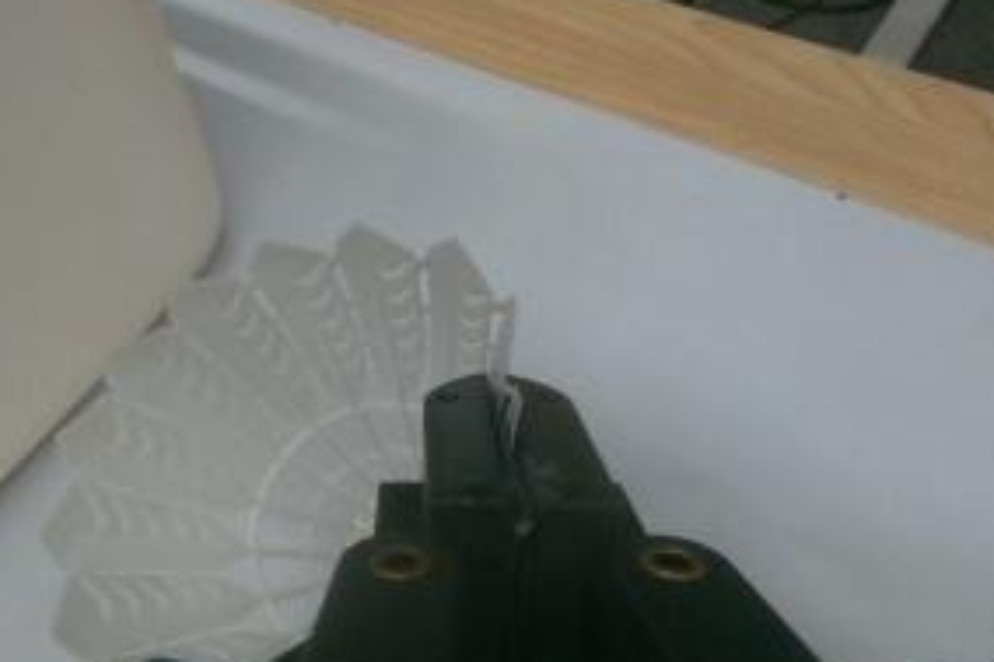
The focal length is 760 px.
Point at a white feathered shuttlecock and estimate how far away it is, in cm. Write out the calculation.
Pixel: (243, 436)
Edge pixels: (85, 655), (398, 247)
Apparent span = sqrt((398 - 85)**2 + (655 - 247)**2) = 514 px
Real span ~ 10.1 cm
Depth = focal length * real span / apparent span = 760 * 10.1 / 514 = 14.9 cm
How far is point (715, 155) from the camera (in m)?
0.251
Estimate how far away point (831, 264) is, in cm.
22.5
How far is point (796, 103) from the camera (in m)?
0.288
